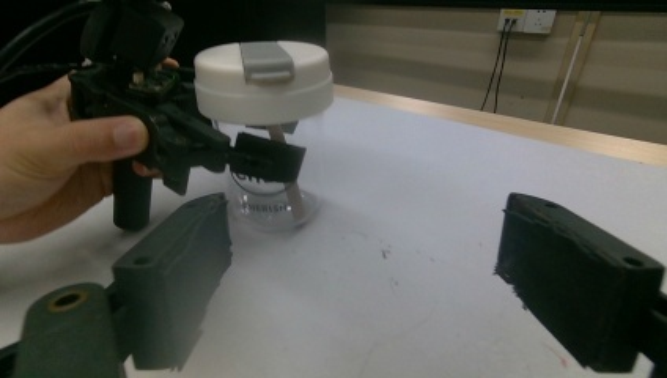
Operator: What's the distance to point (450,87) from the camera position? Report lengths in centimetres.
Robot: 146.1
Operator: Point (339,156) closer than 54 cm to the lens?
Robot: yes
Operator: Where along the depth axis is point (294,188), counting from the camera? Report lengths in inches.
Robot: 8.9
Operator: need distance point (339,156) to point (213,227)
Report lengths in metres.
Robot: 0.254
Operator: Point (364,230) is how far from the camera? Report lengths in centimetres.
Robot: 24.1
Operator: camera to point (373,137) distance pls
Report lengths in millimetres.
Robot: 363
